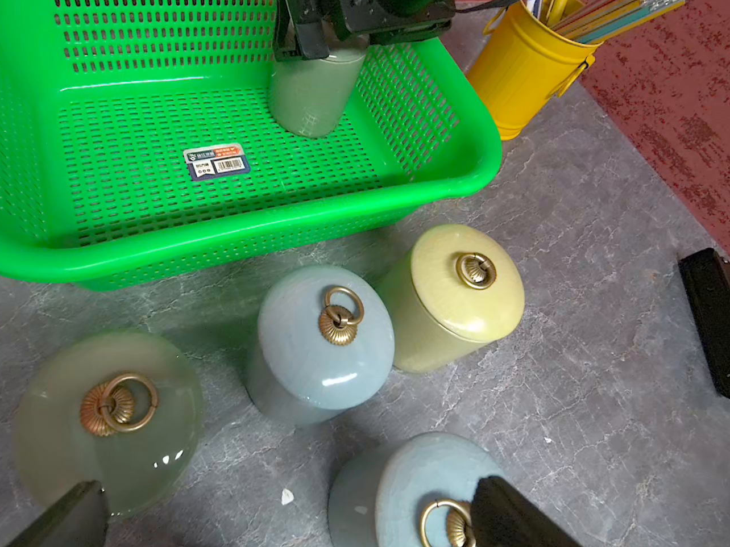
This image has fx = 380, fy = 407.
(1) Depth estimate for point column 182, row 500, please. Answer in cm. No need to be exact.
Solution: 22 cm or so.
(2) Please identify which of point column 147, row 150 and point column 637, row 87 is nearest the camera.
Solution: Point column 147, row 150 is nearer the lens.
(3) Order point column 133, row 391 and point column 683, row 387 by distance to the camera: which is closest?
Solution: That's point column 133, row 391.
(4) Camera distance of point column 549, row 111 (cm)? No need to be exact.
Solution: Its depth is about 58 cm.
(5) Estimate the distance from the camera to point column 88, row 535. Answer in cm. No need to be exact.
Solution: Around 8 cm.
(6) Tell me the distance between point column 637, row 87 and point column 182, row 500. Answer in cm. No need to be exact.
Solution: About 76 cm, straight-line.
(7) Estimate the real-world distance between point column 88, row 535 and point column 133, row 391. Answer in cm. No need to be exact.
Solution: I'd say 9 cm.
